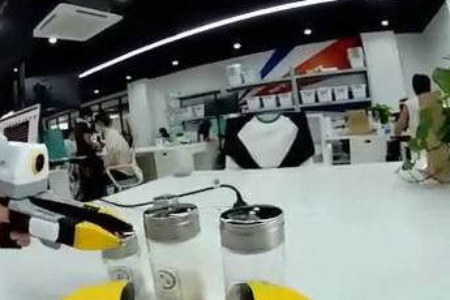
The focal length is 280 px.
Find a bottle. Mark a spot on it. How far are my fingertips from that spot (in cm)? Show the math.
Where the fingertips would meet: at (208, 272), depth ≈ 12.8 cm
Bottle: at (172, 225), depth ≈ 24.0 cm
Forward = object depth − fingertip depth = 24.0 − 12.8 = 11.2 cm
Right of the fingertips ≈ -2.3 cm
Down from the fingertips ≈ 0.2 cm
Distance = √(forward² + right² + down²) = √(11.2² + (-2.3)² + 0.2²) = 11.4 cm
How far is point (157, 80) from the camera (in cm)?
589.7
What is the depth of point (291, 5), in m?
3.097
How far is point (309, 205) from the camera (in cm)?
58.0
